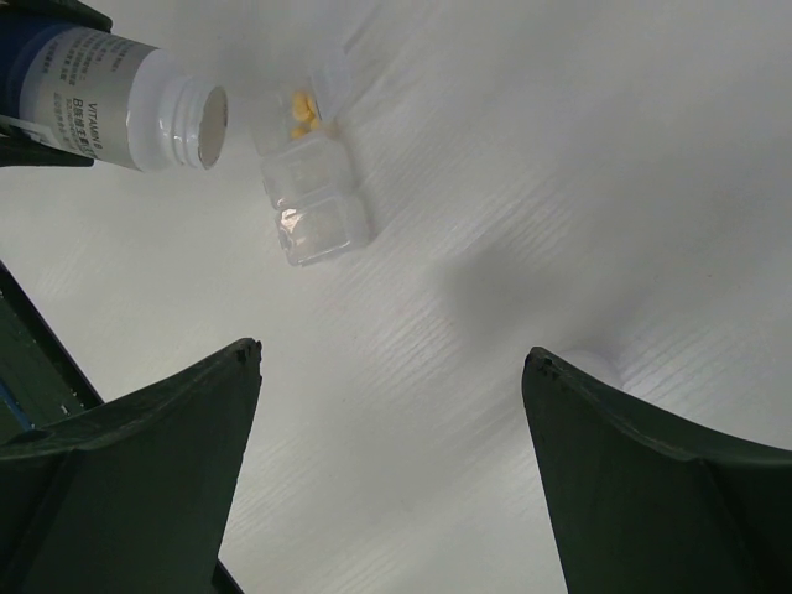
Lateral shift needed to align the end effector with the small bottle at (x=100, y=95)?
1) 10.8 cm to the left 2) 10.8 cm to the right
1)
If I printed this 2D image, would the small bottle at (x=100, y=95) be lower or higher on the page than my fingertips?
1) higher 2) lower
1)
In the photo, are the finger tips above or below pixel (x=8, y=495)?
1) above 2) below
1)
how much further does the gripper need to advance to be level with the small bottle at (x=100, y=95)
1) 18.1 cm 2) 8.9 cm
2)
